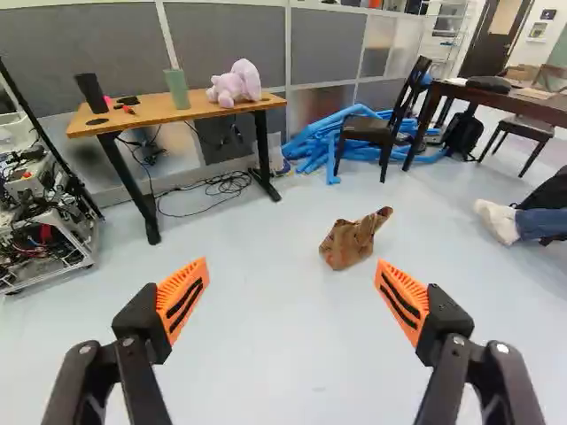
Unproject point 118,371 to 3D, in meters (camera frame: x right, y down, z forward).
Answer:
(-0.086, 0.075, 0.102)

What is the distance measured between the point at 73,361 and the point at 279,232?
52.41 inches

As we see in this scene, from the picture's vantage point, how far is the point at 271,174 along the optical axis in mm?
1958

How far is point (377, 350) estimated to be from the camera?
35.51 inches

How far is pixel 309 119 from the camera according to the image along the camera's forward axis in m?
2.132

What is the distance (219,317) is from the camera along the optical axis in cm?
99.4

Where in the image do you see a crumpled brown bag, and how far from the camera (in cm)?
(353, 239), 110.8 cm

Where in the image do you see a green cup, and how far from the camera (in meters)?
[175, 88], 1.028 meters

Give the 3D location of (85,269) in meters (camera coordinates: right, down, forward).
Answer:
(-1.166, 0.275, 1.178)

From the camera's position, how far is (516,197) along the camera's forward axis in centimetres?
178.4

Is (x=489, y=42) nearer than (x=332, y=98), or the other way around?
(x=332, y=98)

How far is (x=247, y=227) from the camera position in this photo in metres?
1.454

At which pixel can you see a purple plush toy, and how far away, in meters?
(236, 84), 1.114 meters

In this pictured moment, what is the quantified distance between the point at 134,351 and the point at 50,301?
150.6 cm

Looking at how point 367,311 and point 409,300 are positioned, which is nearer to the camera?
point 409,300

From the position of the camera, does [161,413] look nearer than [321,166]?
Yes

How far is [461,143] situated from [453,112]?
1.430 m

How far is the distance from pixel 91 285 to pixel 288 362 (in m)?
1.100

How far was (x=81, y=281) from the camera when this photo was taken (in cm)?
111.9

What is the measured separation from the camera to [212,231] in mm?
1424

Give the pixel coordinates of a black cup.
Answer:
[91,92]
